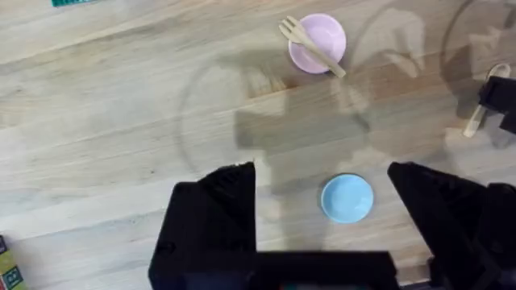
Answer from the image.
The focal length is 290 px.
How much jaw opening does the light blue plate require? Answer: About 8.1 cm.
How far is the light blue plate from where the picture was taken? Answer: It's roughly 45.6 cm from the lens.
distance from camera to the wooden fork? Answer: I'd estimate 41.2 cm.
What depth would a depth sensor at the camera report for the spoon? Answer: Estimated at 43.2 cm.
